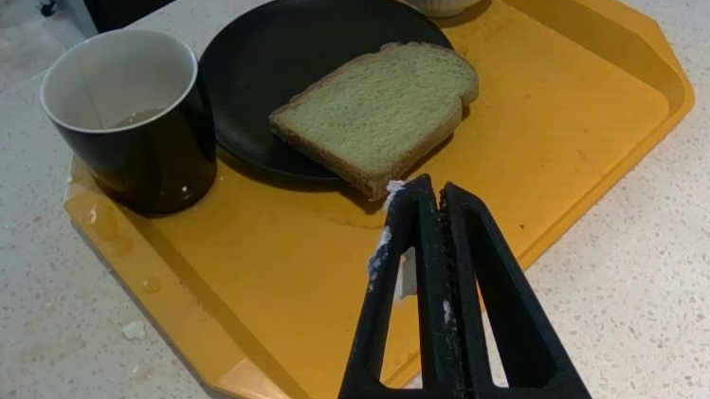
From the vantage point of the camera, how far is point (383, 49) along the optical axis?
1.598ft

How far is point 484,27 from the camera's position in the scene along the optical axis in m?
0.544

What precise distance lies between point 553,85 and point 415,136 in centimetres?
15.0

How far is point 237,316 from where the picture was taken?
38.2 cm

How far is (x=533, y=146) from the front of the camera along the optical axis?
17.98 inches

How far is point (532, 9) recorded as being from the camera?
0.548 meters

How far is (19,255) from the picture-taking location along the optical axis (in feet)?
1.380

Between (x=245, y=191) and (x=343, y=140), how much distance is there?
0.264 feet

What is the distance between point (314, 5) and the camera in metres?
0.533

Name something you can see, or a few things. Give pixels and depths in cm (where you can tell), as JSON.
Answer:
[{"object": "black mug", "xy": [127, 118]}, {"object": "green bread", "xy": [380, 110], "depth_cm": 43.8}]

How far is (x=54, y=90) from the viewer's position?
1.230 feet

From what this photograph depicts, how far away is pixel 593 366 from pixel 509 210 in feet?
0.391

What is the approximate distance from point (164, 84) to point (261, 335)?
0.180 metres

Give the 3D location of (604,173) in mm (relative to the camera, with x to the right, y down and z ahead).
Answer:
(181, -18, 438)

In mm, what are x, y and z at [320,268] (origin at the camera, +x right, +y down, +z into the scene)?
(-22, 45, 399)

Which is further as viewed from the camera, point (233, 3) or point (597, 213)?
point (233, 3)

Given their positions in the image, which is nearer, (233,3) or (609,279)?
(609,279)

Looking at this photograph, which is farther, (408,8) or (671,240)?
(408,8)
